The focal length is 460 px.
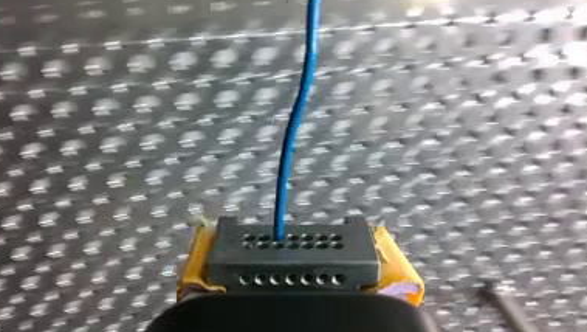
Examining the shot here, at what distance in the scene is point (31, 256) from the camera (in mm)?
262

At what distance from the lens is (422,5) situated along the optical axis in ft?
0.746

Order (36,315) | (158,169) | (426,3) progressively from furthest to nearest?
(36,315), (158,169), (426,3)

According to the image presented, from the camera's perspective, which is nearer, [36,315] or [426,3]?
[426,3]

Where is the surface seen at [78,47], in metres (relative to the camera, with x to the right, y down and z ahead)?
(-0.101, -0.056, 0.220)

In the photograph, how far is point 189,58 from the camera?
0.744 feet

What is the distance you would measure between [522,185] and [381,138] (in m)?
0.091

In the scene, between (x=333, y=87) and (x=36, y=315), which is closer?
(x=333, y=87)

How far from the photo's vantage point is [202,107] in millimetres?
237

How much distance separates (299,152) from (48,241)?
0.149m

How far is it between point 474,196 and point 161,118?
0.181 meters

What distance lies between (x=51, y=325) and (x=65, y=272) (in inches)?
1.61

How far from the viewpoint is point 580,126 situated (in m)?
0.261

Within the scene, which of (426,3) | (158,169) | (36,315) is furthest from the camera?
(36,315)

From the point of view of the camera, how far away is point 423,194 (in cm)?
26.9

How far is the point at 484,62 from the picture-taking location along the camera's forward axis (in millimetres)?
241

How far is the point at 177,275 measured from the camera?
27.6 centimetres

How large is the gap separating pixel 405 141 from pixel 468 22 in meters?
0.066

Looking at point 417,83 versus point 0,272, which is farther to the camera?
point 0,272

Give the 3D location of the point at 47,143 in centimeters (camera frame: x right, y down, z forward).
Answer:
(-12.6, -1.1, 23.7)

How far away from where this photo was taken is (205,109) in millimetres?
238

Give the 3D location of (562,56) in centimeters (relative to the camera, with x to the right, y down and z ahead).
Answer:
(13.8, -5.6, 24.4)

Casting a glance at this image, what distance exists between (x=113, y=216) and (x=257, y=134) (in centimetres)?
9.3
